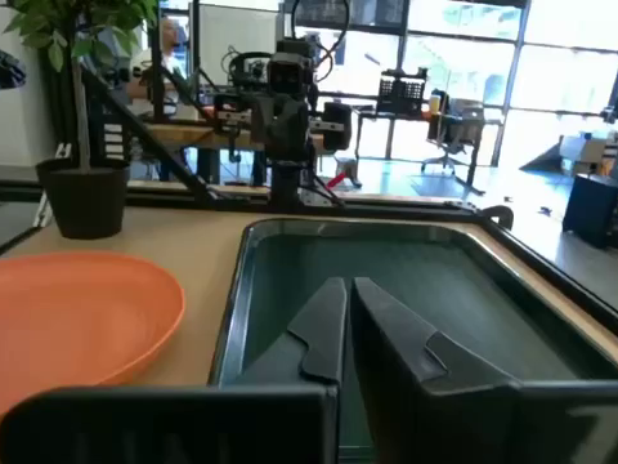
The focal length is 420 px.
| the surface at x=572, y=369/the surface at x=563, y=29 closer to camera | the surface at x=572, y=369 |
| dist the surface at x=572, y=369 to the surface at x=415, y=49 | 527.7 cm |
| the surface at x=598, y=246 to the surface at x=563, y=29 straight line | 280.0 cm |
